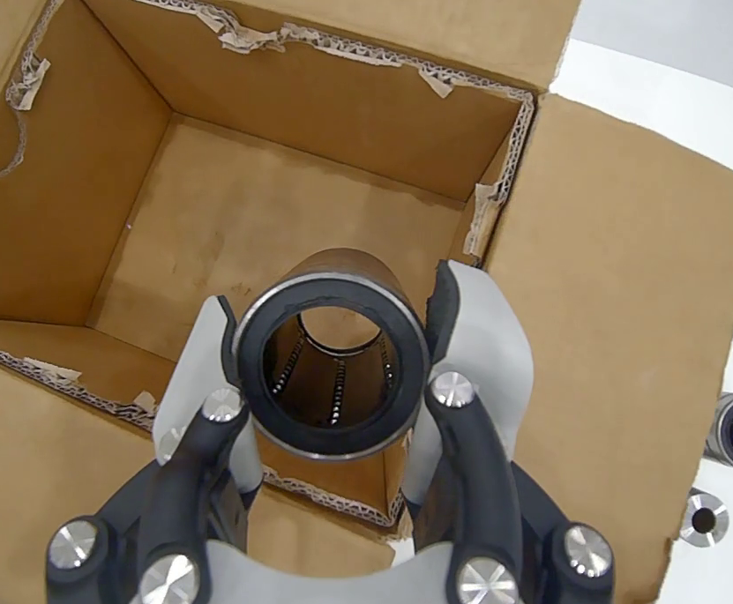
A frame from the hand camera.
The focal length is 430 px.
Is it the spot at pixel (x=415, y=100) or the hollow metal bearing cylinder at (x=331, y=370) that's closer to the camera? the hollow metal bearing cylinder at (x=331, y=370)
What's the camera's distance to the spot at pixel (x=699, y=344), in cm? 20.0 cm
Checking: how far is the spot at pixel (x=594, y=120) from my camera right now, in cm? 21.3 cm
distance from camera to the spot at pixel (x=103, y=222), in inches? 13.6 in
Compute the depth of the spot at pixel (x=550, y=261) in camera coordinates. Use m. 0.206 m
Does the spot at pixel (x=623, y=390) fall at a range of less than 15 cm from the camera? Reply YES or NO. NO
